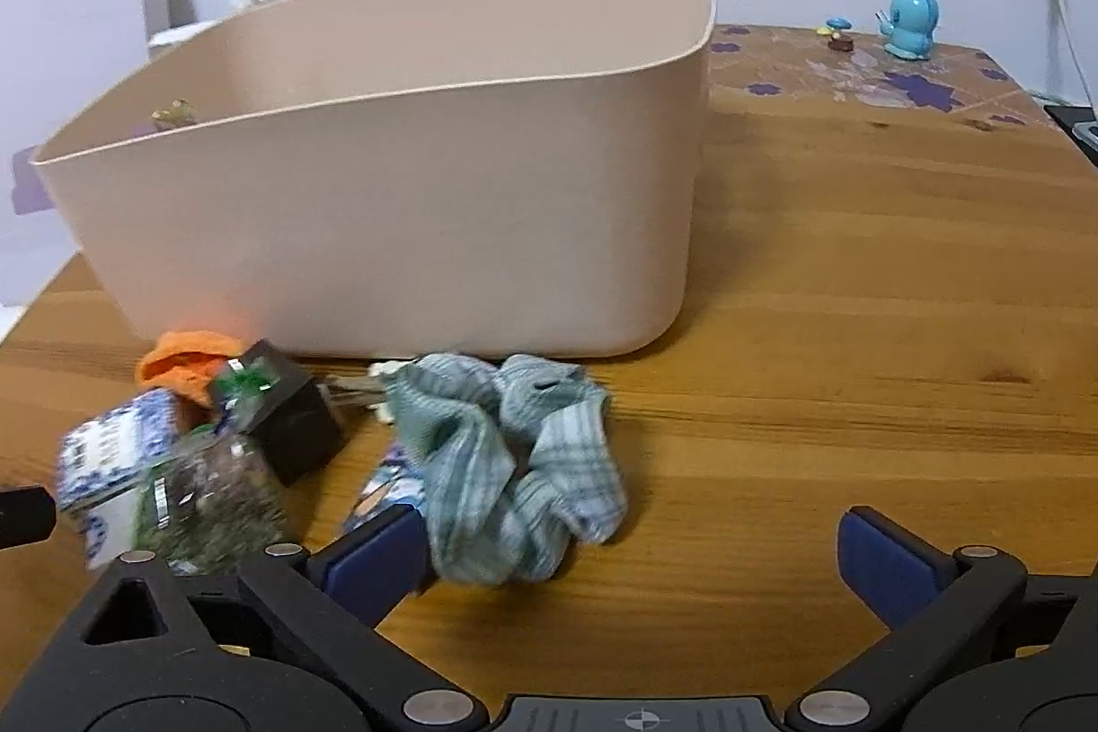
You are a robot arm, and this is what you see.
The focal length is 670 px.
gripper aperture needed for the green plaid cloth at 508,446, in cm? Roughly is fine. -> Something like 5 centimetres.
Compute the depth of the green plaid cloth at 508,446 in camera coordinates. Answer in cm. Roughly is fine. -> Roughly 19 centimetres.
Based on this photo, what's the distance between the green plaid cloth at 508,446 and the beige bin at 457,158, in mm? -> Roughly 86 millimetres.
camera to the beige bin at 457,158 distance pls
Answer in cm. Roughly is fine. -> Roughly 19 centimetres.
